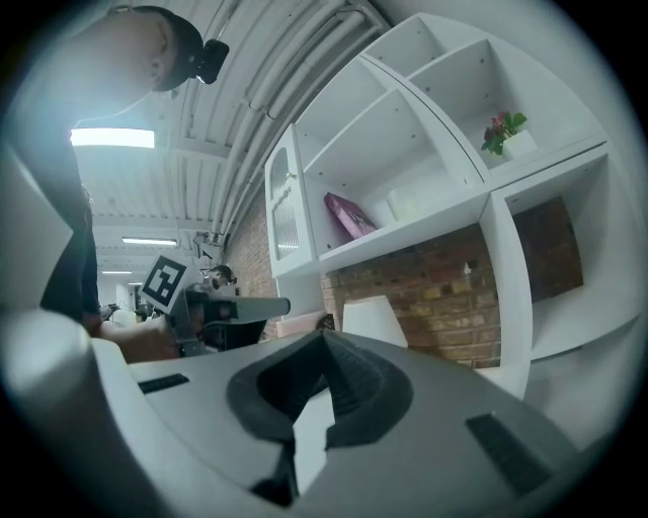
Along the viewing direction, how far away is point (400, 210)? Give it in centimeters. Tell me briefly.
It's roughly 33.6 centimetres from the lens.
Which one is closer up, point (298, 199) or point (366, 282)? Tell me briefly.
Point (298, 199).
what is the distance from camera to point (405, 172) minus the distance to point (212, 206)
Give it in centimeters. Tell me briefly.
Something like -185.6 centimetres.
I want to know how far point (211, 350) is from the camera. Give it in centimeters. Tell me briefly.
It's 14.2 centimetres away.
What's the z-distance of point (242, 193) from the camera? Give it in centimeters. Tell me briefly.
173.0 centimetres from the camera.
